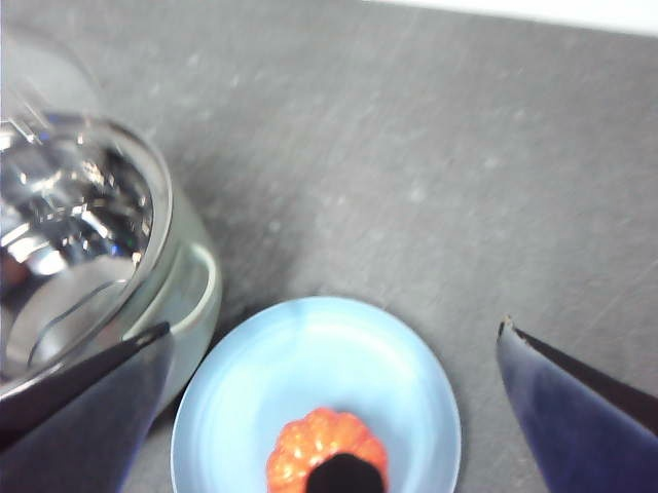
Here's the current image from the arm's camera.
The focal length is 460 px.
Q1. You're looking through the wrist camera. How would you move to aim straight at the orange pumpkin? [mm]
A1. left by 6, down by 141

Q2. You're looking through the wrist camera. How would you move to aim straight at the plate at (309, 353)? [mm]
A2. left by 21, down by 146

Q3. If the end effector travels 82 mm straight along where it's pointed, does it stop short of the plate?
A3. yes

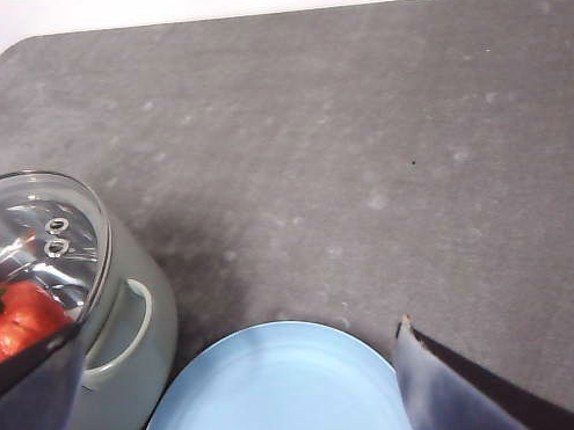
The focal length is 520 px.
Q4. If the end effector travels 700 mm straight along where it's pointed, does it stop short of the lid at (36, 226)?
A4. no

